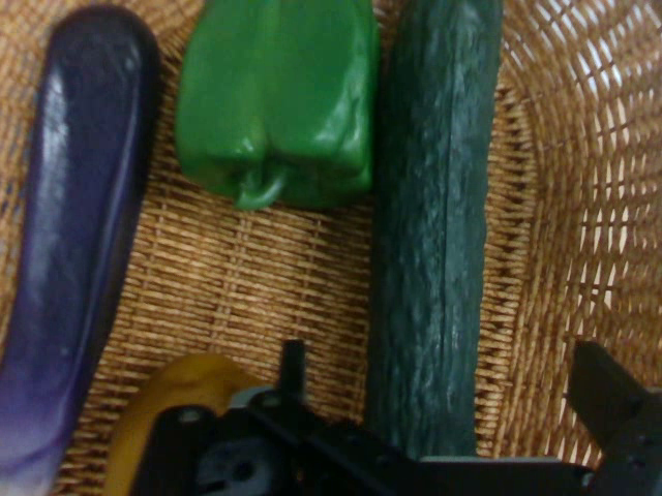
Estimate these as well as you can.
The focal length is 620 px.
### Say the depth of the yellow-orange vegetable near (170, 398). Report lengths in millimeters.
196

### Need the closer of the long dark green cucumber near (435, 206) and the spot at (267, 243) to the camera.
long dark green cucumber near (435, 206)

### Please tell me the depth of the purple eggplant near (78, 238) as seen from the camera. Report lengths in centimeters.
21.5

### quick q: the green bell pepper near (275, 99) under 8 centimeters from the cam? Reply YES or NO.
NO

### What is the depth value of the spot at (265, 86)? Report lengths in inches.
7.6

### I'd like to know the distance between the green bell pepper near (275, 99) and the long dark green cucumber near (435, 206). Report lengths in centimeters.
6.1

